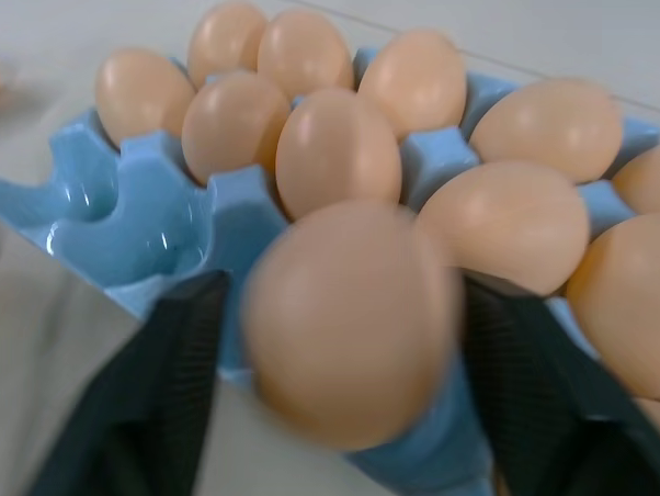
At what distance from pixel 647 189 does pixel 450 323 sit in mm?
120

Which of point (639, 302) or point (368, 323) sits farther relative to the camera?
point (639, 302)

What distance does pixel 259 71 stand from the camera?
6.98 inches

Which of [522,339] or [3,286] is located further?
[3,286]

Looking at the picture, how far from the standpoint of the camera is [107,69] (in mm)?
165

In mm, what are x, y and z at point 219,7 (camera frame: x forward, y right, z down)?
(193, -50, -109)

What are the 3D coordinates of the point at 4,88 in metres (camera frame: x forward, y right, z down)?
(0.252, -0.196, -0.096)

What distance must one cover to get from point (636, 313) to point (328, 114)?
9.5 centimetres

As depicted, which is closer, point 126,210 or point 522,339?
point 522,339

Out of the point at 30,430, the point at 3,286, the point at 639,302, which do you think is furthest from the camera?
the point at 3,286

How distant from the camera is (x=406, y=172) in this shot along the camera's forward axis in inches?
5.64

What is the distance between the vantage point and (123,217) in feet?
0.482

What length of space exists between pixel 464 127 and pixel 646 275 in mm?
89

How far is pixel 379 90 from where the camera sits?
0.515 ft

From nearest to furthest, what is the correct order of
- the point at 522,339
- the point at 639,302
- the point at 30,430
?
the point at 522,339 → the point at 639,302 → the point at 30,430

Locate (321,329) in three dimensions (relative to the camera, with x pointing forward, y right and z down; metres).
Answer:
(0.074, -0.001, 0.014)

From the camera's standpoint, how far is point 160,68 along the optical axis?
0.169m

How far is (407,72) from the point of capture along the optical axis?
157 mm

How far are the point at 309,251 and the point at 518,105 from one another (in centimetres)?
9.9

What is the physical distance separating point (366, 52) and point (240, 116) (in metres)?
0.074

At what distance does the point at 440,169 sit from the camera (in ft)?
0.438

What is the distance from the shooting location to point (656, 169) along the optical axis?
0.511 feet

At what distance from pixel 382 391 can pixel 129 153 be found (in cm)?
12.3
